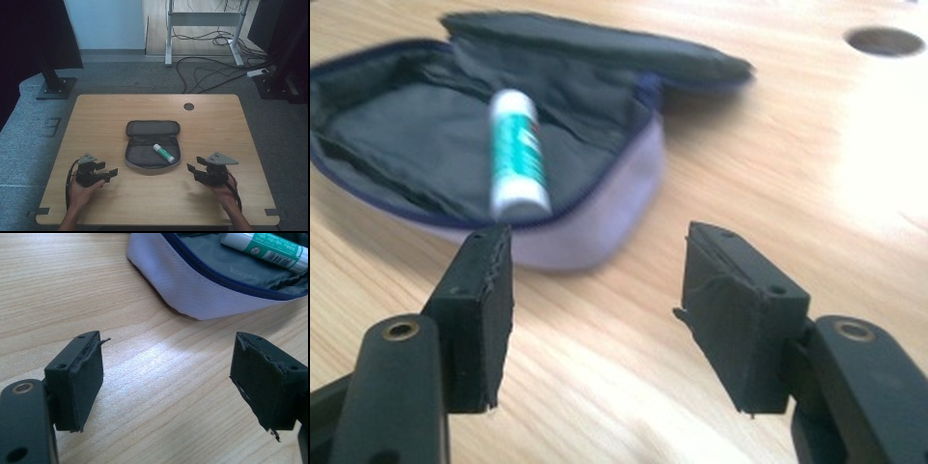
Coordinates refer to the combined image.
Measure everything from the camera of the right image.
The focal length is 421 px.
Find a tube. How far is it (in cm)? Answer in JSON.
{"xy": [517, 157], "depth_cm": 19.8}
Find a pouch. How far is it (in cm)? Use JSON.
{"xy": [606, 215], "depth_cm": 17.7}
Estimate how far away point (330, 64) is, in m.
0.261
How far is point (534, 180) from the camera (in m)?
0.187
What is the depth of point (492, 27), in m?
0.289
